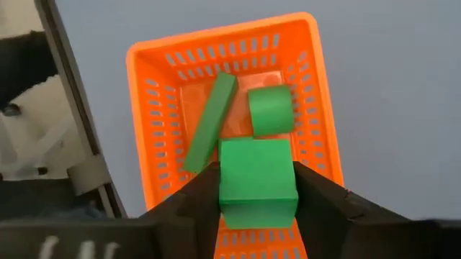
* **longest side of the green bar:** 7.6 cm
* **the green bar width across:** 1.8 cm
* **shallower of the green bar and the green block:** the green block
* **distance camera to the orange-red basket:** 15.2 cm
